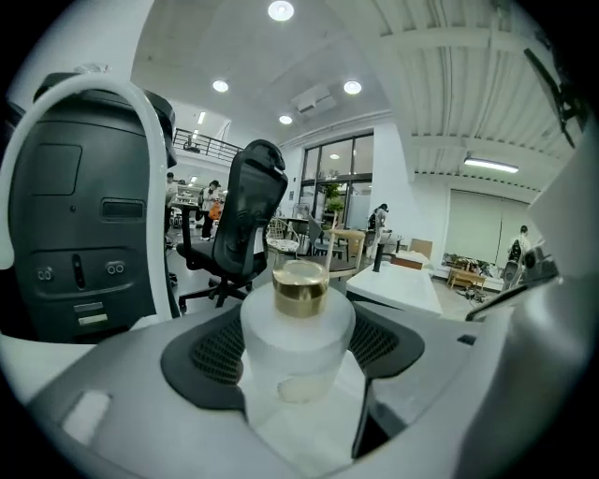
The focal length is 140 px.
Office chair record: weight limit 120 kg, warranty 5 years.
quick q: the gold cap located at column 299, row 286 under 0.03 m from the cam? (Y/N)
N
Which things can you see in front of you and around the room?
Bottle, office chair, tables, people, ceiling lights, windows
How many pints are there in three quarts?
Six pints
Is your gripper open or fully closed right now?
It is not fully closed, as there is an object between its pads.
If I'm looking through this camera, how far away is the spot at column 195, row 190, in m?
Close to 4.3 m.
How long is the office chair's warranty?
5 years
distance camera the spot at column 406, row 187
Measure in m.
Roughly 3.5 m.
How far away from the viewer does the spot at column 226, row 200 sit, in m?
The camera is 0.6 m from the spot at column 226, row 200.
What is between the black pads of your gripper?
A frosted white bottle with a gold cap
